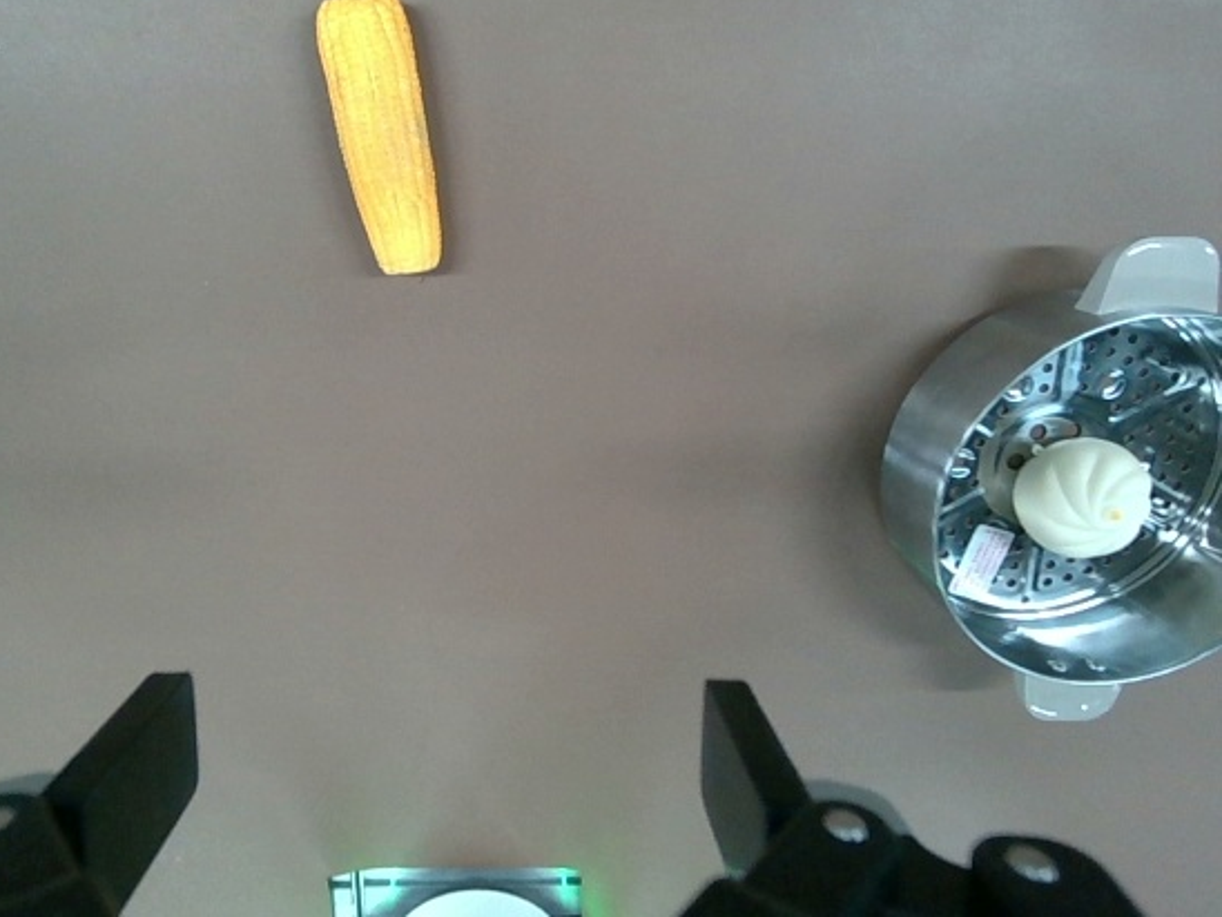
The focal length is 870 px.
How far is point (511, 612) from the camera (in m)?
0.606
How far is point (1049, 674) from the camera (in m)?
0.536
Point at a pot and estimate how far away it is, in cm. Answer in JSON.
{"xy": [1084, 587], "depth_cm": 60.5}
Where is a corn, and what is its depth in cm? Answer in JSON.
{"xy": [362, 25], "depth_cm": 45.2}
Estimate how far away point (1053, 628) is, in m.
0.602
